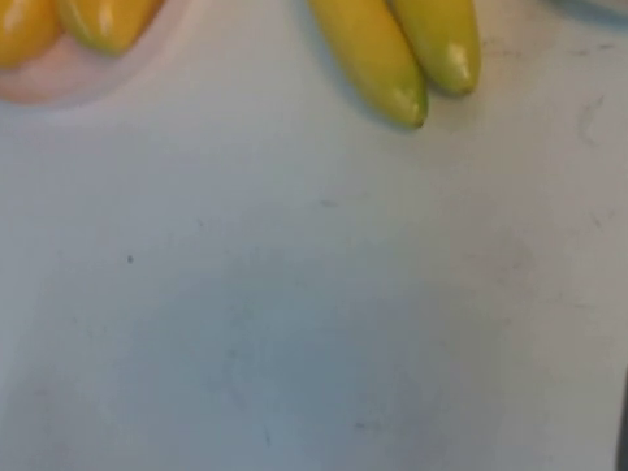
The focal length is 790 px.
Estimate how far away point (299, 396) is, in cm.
37.2
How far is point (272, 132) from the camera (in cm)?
42.5
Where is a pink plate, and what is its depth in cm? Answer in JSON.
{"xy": [70, 74], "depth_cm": 50.2}
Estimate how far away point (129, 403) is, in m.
0.414
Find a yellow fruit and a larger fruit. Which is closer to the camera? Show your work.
Yellow fruit: pixel (363, 33), depth ~ 37.5 cm
Larger fruit: pixel (16, 26), depth ~ 46.1 cm
Comparison: 37.5 < 46.1
Answer: yellow fruit
